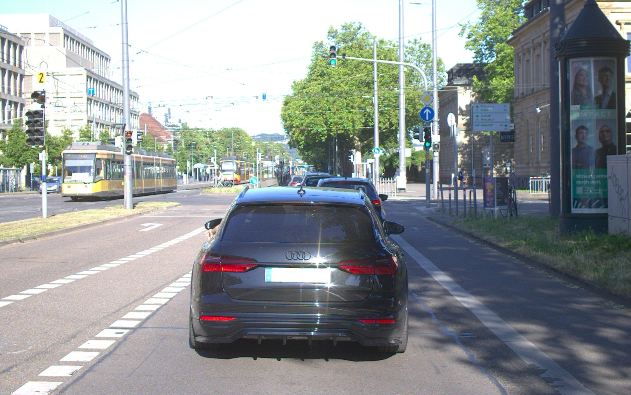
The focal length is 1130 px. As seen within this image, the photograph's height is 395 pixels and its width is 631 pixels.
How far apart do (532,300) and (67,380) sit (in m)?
7.54

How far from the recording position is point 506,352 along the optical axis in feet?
33.1

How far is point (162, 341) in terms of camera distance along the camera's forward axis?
1046 centimetres

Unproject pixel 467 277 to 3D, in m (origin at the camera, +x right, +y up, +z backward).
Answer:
(2.37, -1.28, -17.33)

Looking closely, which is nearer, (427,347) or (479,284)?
(427,347)

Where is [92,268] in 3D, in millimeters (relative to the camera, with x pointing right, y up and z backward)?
(-3518, -1184, -17938)

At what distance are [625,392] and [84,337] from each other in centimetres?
502

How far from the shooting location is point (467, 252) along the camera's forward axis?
2242 centimetres

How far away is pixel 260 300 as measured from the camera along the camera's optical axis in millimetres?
8711

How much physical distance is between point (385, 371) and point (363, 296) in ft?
2.46

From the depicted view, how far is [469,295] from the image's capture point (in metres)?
14.8

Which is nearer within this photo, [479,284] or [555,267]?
[479,284]

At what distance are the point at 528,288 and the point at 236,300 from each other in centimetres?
783

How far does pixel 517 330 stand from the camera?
37.6 feet

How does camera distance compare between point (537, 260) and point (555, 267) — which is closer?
point (555, 267)

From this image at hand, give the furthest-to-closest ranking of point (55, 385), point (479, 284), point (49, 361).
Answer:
1. point (479, 284)
2. point (49, 361)
3. point (55, 385)

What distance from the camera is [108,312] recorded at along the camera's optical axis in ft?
40.9

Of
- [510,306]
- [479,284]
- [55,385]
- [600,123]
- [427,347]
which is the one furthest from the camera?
[600,123]

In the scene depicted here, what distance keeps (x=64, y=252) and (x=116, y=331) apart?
34.1 ft

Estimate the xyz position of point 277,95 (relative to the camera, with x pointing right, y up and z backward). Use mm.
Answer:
(-1859, 5048, -58489)

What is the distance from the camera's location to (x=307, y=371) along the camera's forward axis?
894 cm

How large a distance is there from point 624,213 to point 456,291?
8.27 m

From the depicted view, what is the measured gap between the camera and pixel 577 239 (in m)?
22.3
